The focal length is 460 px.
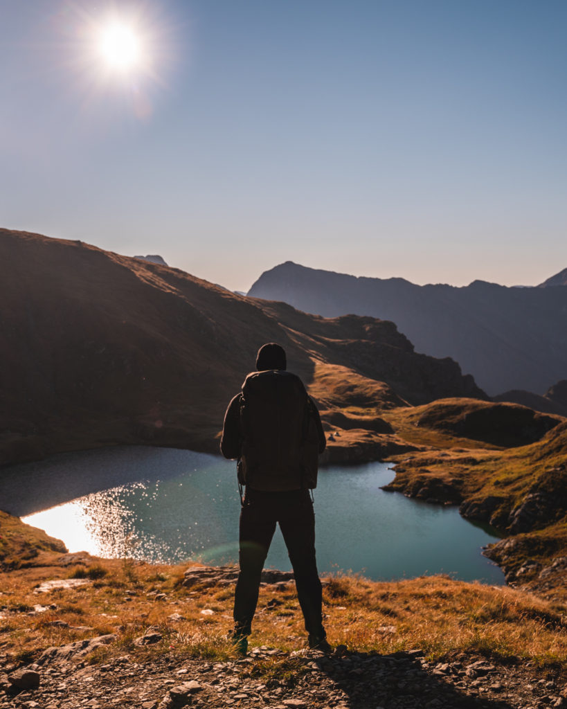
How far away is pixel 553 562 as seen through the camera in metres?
37.4

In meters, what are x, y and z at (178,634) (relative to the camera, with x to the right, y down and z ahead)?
(-1.74, 4.62, 7.59)

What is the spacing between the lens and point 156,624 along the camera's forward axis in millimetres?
8922

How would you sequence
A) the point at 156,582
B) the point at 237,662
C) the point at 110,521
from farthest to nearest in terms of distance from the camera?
the point at 110,521
the point at 156,582
the point at 237,662

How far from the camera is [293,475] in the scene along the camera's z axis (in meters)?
6.85

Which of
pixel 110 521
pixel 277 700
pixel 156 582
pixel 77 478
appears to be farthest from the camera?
pixel 77 478

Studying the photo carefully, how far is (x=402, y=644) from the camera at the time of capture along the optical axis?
6707mm

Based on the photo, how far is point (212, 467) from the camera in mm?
76000

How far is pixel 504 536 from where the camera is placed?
51.8 m

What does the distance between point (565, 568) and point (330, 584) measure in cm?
3068

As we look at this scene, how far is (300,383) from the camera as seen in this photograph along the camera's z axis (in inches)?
275

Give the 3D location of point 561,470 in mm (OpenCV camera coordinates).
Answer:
(30194, 12612, 49969)

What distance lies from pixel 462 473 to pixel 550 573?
132 ft

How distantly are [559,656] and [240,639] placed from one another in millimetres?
4218

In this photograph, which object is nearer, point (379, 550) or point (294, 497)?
point (294, 497)

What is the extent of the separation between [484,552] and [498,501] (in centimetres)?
1296

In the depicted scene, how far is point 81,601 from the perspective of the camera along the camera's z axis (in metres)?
14.1

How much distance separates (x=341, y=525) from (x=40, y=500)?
122 ft

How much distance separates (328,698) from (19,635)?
6636mm

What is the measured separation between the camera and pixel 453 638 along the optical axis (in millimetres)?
6629

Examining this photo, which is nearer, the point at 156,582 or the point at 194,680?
the point at 194,680

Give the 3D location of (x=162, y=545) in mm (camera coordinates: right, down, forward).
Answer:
(-11067, 17487, 41969)

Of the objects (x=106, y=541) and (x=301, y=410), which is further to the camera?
(x=106, y=541)
